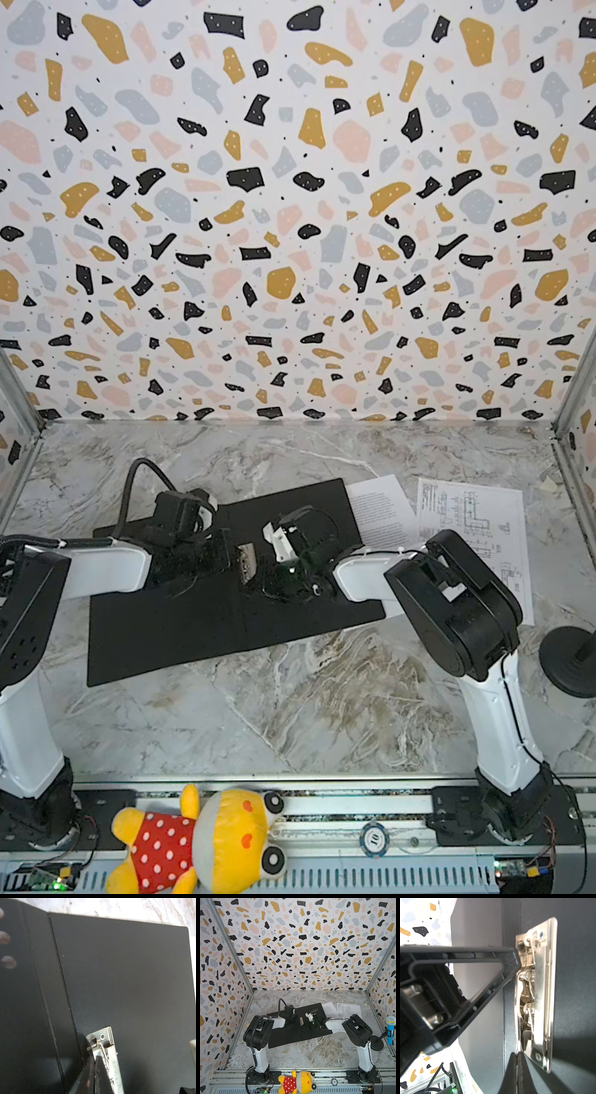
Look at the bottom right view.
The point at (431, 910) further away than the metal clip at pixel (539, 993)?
Yep.

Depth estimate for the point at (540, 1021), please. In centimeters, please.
Approximately 8.1 cm.

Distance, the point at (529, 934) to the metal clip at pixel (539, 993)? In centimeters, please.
Approximately 4.4 cm.

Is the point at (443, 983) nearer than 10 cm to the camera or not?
Yep.

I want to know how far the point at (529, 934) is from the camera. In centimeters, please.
Approximately 8.3 cm.

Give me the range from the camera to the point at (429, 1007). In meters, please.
Approximately 0.077 m.

